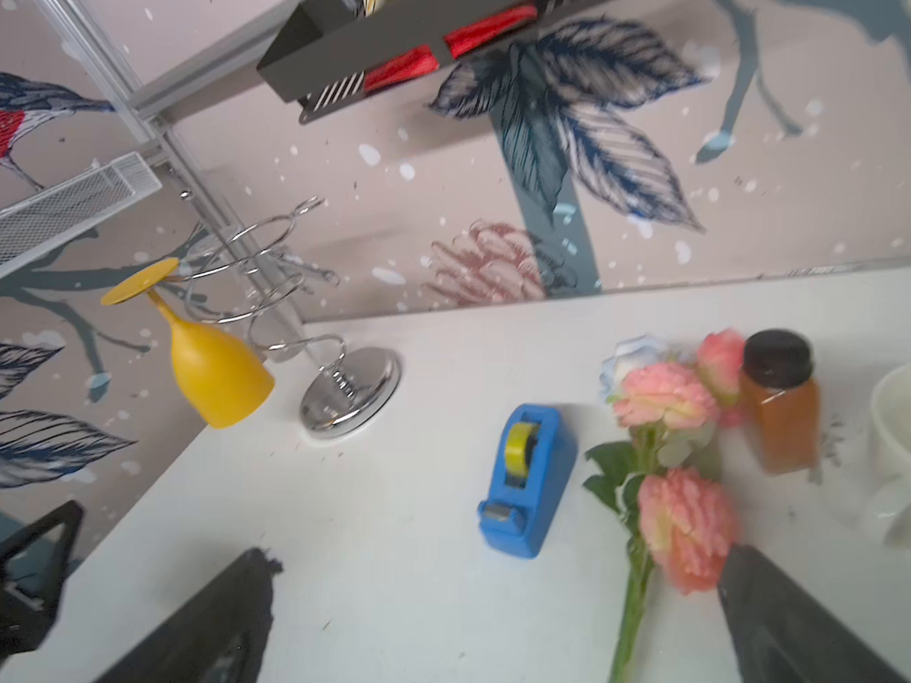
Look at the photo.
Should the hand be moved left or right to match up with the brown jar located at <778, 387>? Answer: right
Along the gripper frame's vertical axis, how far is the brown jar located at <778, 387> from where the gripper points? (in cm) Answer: down by 9.4cm
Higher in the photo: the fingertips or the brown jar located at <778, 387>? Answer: the brown jar located at <778, 387>
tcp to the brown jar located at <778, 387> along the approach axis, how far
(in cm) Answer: 19.4cm
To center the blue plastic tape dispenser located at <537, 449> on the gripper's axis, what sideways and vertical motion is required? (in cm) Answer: right by 3.0cm / down by 19.6cm
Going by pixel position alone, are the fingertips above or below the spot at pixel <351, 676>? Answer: above
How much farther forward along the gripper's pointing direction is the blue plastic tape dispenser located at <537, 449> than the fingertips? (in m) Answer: 0.249m
